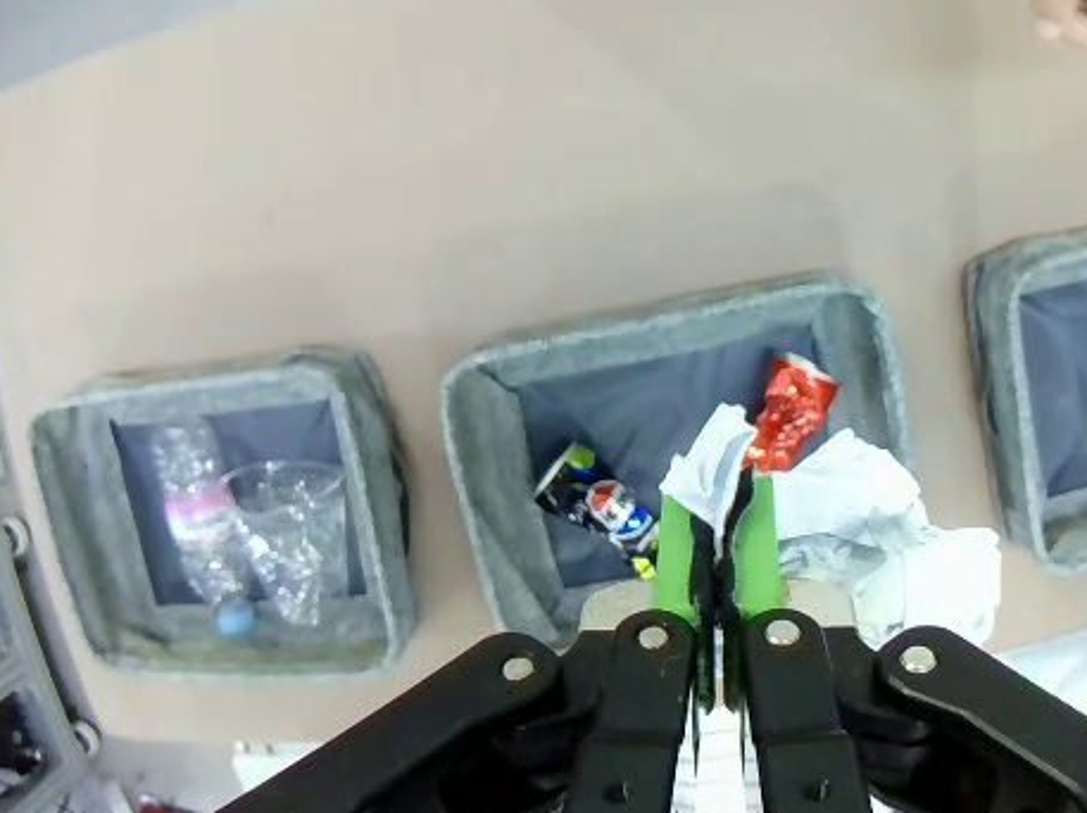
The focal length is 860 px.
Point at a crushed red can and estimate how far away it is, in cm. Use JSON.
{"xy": [798, 391], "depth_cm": 55.6}
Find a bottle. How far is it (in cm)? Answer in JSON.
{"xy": [186, 450], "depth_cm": 59.9}
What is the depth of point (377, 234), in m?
0.60
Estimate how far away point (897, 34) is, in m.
0.59
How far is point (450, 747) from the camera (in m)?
0.09
